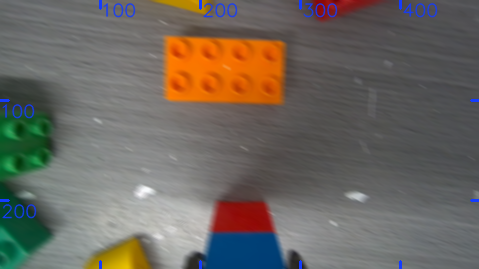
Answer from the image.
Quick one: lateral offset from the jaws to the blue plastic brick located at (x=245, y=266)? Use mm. Left: 1 mm.
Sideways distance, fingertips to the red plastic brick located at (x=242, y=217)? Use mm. Left: 3 mm.
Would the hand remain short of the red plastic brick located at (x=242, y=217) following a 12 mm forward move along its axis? Yep.
